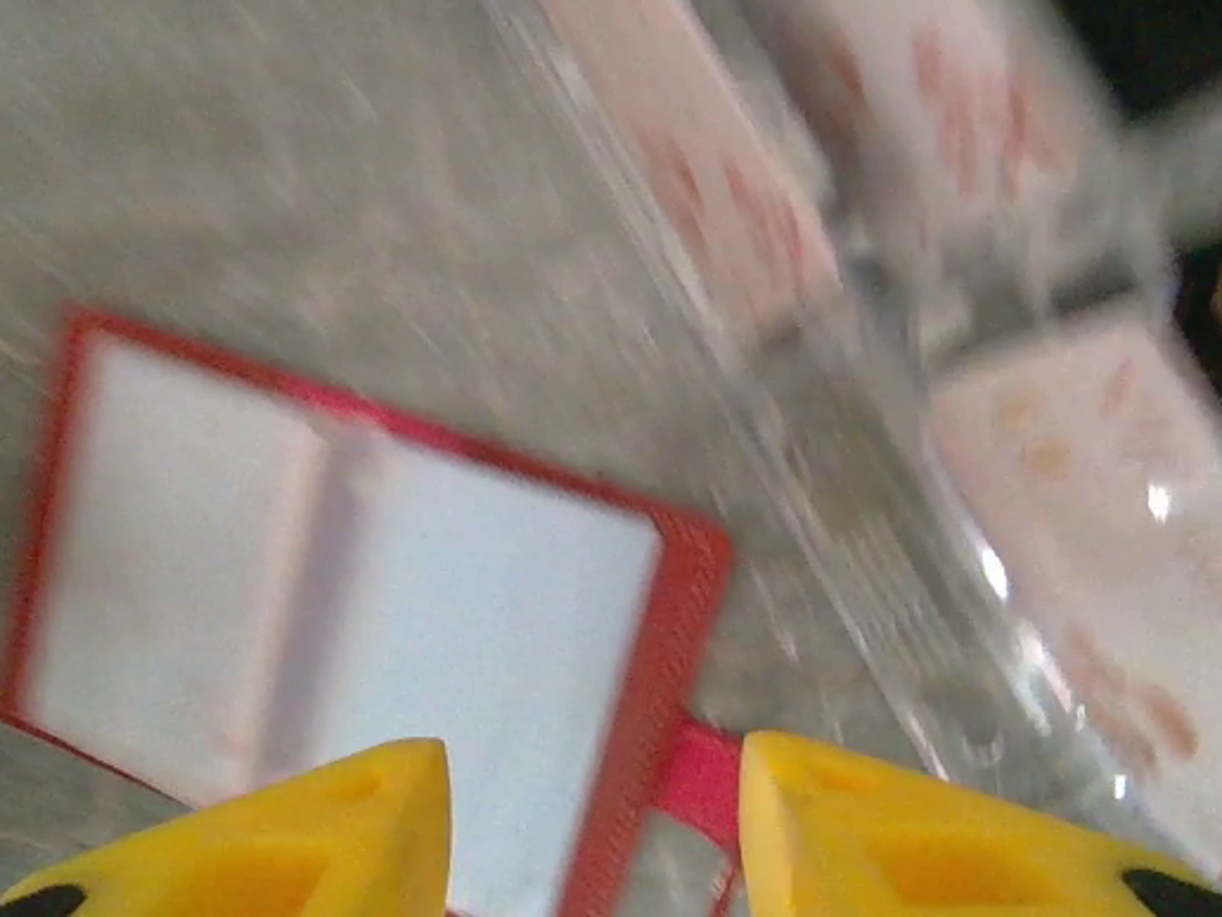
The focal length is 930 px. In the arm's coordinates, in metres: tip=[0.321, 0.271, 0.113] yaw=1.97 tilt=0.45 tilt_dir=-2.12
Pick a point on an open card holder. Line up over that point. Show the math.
Open card holder: at (354, 612)
Spot straight below the gripper: (719, 559)
Error right in the picture ≈ -0.080 m
Error up in the picture ≈ -0.017 m
Picture right, in the arm's axes = (cos(yaw), sin(yaw)) = (cos(1.97), sin(1.97)) = (-0.389, 0.921)
Picture up, in the arm's axes = (-sin(yaw), cos(yaw)) = (-0.921, -0.389)
Move = error right × picture right + error up × picture up = -0.080 × (-0.389, 0.921) + (-0.017) × (-0.921, -0.389) = (0.047, -0.067) m
Goal = tip + move = (0.321, 0.271) + (0.047, -0.067) = (0.368, 0.204) m
Length of the move = √(0.047² + (-0.067)²) = 0.082 m
Already lined up (within 0.02 m)? 0.082 ≥ 0.02, so no
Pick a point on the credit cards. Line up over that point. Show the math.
Credit cards: at (709, 186)
Spot straight below the gripper: (719, 559)
Error right in the picture ≈ 0.002 m
Error up in the picture ≈ 0.069 m
Picture right, in the arm's axes = (cos(yaw), sin(yaw)) = (cos(1.97), sin(1.97)) = (-0.389, 0.921)
Picture up, in the arm's axes = (-sin(yaw), cos(yaw)) = (-0.921, -0.389)
Move = error right × picture right + error up × picture up = 0.002 × (-0.389, 0.921) + 0.069 × (-0.921, -0.389) = (-0.064, -0.025) m
Goal = tip + move = (0.321, 0.271) + (-0.064, -0.025) = (0.257, 0.246) m
Length of the move = √((-0.064)² + (-0.025)²) = 0.069 m
Already lined up (within 0.02 m)? 0.069 ≥ 0.02, so no
